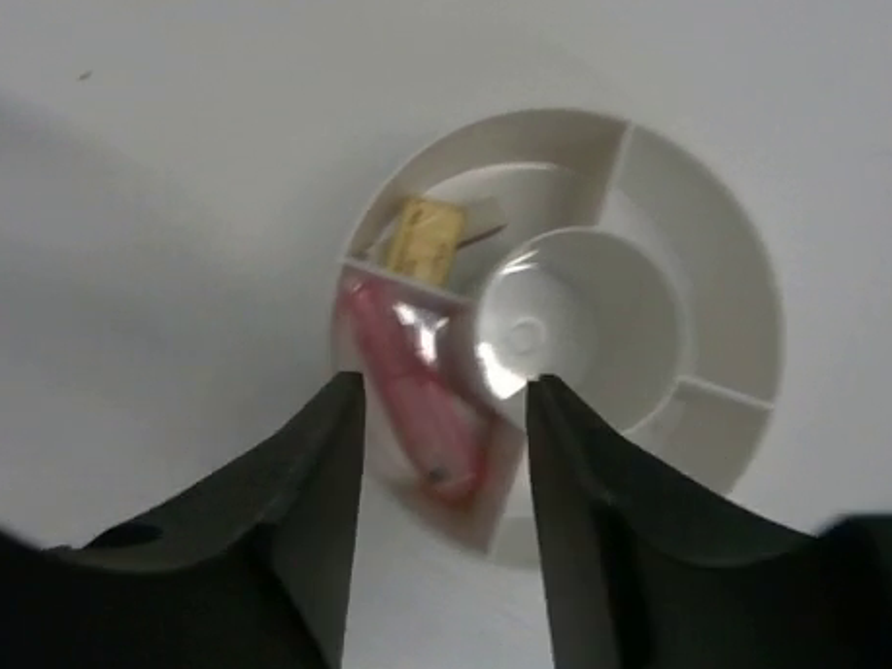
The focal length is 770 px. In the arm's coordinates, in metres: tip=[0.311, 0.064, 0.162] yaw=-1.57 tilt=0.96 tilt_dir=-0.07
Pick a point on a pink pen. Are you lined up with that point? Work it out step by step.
Pink pen: pixel (416, 391)
Spot straight below the gripper: (419, 381)
Offset right in the picture: about -0.001 m
Offset up in the picture: about -0.004 m
Picture right, in the arm's axes = (cos(yaw), sin(yaw)) = (cos(-1.57), sin(-1.57)) = (0.001, -1.000)
Picture up, in the arm's axes = (-sin(yaw), cos(yaw)) = (1.000, 0.001)
Move = offset right * picture right + offset up * picture up = -0.001 * (0.001, -1.000) + (-0.004) * (1.000, 0.001) = (-0.004, 0.001) m
Goal = tip + move = (0.311, 0.064) + (-0.004, 0.001) = (0.307, 0.065) m
Length of the move = sqrt((-0.004)^2 + 0.001^2) = 0.004 m
Lined up (within 0.02 m)? 0.004 < 0.02, so yes
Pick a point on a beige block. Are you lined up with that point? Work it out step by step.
Beige block: pixel (428, 236)
Spot straight below the gripper: (419, 381)
Offset right in the picture: about 0.004 m
Offset up in the picture: about 0.050 m
Picture right, in the arm's axes = (cos(yaw), sin(yaw)) = (cos(-1.57), sin(-1.57)) = (0.001, -1.000)
Picture up, in the arm's axes = (-sin(yaw), cos(yaw)) = (1.000, 0.001)
Move = offset right * picture right + offset up * picture up = 0.004 * (0.001, -1.000) + 0.050 * (1.000, 0.001) = (0.050, -0.004) m
Goal = tip + move = (0.311, 0.064) + (0.050, -0.004) = (0.361, 0.060) m
Length of the move = sqrt(0.050^2 + (-0.004)^2) = 0.050 m
Lined up (within 0.02 m)? 0.050 >= 0.02, so no
